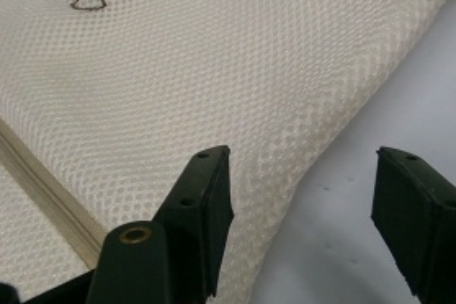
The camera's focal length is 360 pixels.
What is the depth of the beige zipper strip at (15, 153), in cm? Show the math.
Real size: about 1.5 cm
Edge pixels: (3, 164), (26, 145)
Size in pixels = sqrt((26 - 3)^2 + (164 - 145)^2) = 30 px
Distance = focal length * real size / size in pixels = 360 * 1.5 / 30 = 18.0 cm
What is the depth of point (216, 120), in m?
0.165
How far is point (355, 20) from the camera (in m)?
0.164
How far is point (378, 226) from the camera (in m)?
0.099
